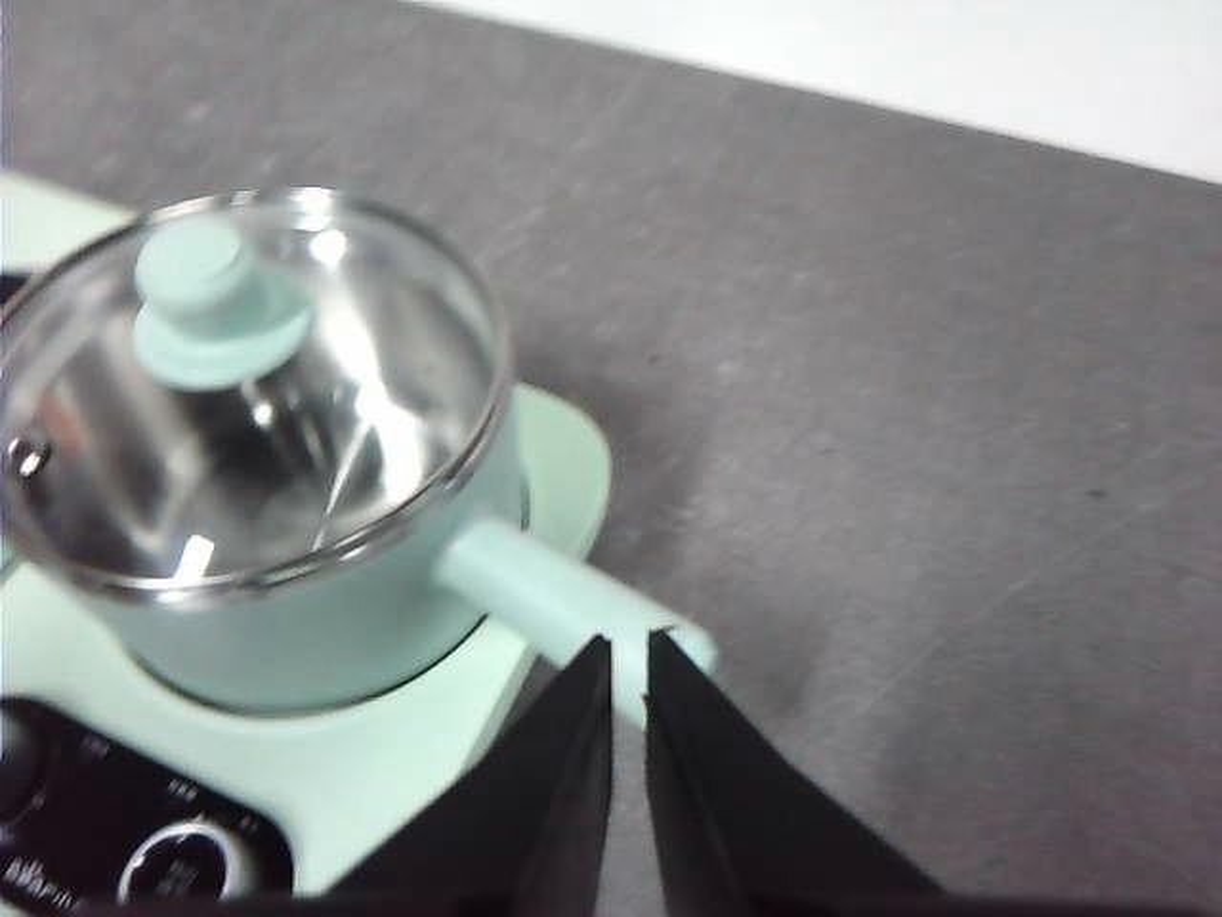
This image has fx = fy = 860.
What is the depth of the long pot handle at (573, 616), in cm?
24.5
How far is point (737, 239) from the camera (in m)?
0.522
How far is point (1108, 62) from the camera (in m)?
0.543
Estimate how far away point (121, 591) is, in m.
0.220
